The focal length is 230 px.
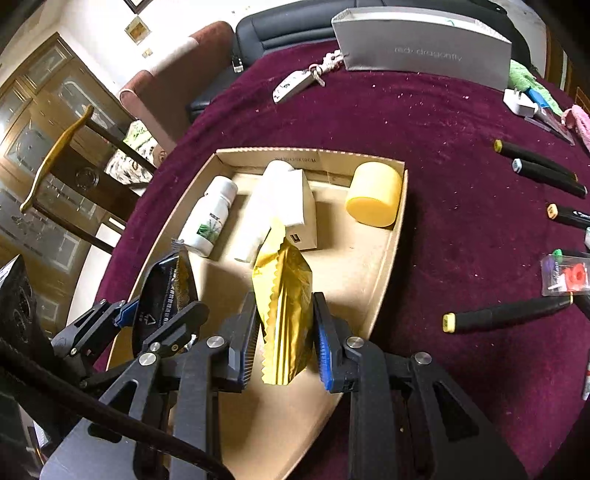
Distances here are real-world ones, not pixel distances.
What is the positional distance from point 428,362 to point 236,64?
5.355 feet

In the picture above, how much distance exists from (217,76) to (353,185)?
1.528 metres

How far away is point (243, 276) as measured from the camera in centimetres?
19.0

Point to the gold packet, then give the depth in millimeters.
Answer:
(284,295), 94 millimeters

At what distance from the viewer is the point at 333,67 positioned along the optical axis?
0.292m

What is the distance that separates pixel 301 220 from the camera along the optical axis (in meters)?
0.143

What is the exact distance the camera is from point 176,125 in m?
1.085

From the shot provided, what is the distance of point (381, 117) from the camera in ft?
0.717

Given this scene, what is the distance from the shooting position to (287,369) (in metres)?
0.079

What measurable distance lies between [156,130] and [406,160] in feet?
4.340

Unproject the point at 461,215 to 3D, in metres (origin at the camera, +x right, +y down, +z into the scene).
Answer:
(0.147, -0.022, 0.144)

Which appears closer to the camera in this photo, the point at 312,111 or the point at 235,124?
the point at 312,111

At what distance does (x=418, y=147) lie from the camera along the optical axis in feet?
0.606

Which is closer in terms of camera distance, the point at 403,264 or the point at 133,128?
the point at 403,264

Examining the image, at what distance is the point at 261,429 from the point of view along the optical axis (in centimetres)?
12.9

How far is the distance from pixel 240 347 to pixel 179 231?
182 mm

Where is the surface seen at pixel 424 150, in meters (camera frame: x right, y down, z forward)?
(0.140, -0.091, 0.181)

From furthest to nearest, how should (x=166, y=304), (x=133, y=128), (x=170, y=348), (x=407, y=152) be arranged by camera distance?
(x=133, y=128), (x=407, y=152), (x=166, y=304), (x=170, y=348)
